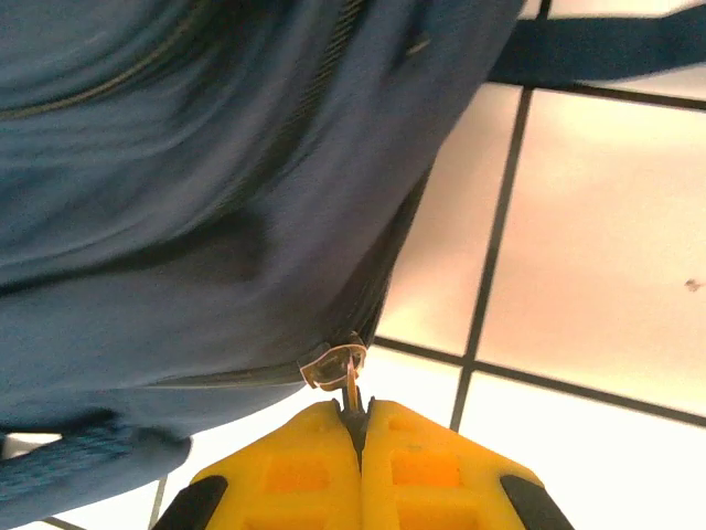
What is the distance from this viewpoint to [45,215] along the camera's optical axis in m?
0.087

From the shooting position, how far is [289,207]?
3.96 inches

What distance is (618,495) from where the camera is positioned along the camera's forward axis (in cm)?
13.7

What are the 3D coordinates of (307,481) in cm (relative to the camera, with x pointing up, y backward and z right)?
(-3.3, -6.8, -0.7)

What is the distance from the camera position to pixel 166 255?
3.84 inches

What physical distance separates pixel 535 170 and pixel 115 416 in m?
0.154

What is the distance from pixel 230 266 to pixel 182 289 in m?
0.012

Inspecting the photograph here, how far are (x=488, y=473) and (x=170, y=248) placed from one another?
0.256 feet

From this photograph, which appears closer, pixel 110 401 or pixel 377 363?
pixel 110 401

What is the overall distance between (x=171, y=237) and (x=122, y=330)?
0.91 inches

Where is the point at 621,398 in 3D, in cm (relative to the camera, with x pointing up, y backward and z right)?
(-4.1, -13.9, 8.7)

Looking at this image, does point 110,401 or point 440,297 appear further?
point 440,297

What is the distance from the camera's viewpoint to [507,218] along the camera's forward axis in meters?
0.149

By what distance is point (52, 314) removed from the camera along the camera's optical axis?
92 millimetres

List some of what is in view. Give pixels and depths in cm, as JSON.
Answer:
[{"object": "bag", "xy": [167, 166], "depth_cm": 9.0}]

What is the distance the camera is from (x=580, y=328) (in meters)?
0.143

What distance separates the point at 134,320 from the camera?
9.6 cm
